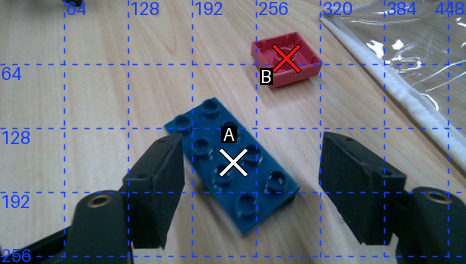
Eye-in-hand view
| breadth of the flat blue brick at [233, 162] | 31 millimeters |
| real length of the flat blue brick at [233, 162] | 62 millimeters |
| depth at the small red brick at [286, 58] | 148 millimeters |
